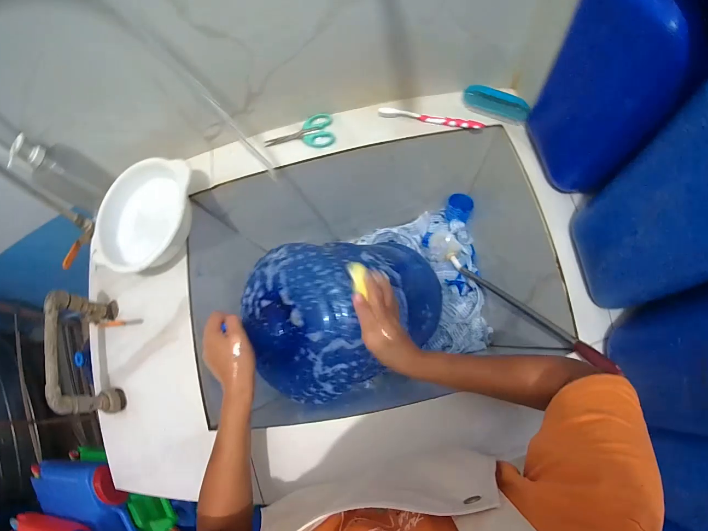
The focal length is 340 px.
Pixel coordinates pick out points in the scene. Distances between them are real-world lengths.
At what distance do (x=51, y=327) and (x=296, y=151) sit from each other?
50.1 centimetres

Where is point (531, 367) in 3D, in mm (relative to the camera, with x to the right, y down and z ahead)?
(196, 111, 322)

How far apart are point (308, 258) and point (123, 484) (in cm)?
56.3

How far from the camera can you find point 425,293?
63.5 centimetres

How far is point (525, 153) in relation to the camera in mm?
514

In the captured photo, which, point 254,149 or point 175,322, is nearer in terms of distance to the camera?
point 175,322

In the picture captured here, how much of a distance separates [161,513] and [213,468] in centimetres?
75.2

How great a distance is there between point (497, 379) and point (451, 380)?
0.05 meters

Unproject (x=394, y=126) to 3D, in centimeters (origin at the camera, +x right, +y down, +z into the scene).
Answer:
(7.1, -23.8, 54.2)

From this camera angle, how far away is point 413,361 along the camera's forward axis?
1.241ft

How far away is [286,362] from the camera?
46.7 cm

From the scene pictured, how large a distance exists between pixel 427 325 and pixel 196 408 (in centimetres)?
44.3

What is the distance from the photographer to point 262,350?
49.4 centimetres

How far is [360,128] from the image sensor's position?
1.798 feet

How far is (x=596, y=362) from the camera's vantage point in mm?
367

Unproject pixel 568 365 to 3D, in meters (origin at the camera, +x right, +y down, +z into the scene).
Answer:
(0.242, 0.112, 0.311)

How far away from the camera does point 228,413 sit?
361 millimetres

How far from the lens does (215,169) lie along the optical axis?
0.56m

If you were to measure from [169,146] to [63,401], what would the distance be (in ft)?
1.52
